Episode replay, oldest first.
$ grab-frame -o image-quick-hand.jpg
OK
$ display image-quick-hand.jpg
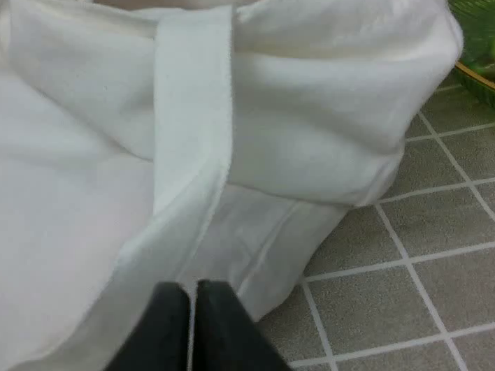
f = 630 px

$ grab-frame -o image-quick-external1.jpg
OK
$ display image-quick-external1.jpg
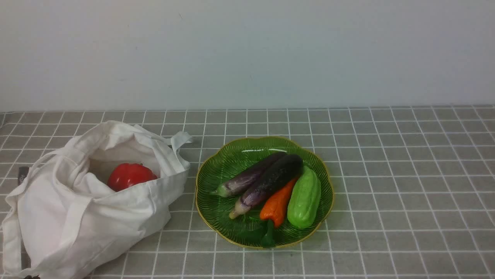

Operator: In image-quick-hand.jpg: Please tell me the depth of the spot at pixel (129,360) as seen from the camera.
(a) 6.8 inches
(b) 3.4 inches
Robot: (b)
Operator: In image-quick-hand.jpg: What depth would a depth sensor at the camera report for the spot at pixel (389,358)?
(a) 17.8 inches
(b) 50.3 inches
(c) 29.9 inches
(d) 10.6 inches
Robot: (d)
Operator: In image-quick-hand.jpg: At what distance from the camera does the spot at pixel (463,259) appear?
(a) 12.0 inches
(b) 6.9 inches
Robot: (a)
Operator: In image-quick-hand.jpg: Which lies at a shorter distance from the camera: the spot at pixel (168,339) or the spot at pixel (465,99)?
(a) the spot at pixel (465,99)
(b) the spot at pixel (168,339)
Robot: (b)
